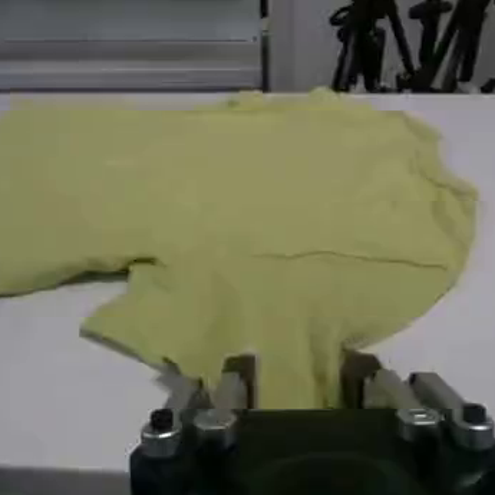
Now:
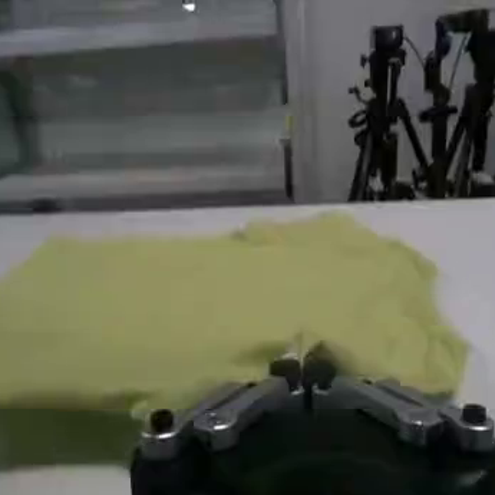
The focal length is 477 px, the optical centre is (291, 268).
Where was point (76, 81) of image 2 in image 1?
out of view
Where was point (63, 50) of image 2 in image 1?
out of view
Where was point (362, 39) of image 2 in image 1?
out of view
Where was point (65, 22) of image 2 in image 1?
out of view
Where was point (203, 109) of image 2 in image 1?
out of view
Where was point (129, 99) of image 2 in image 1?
out of view
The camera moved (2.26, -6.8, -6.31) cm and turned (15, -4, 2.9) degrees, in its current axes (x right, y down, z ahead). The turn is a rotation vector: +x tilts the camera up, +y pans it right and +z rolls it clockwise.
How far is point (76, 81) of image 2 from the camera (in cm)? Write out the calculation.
Match in image 1: out of view, so can't triangulate
Depth ≈ 152.4 cm
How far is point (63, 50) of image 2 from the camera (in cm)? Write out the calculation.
Match in image 1: out of view, so can't triangulate
Depth ≈ 151.0 cm
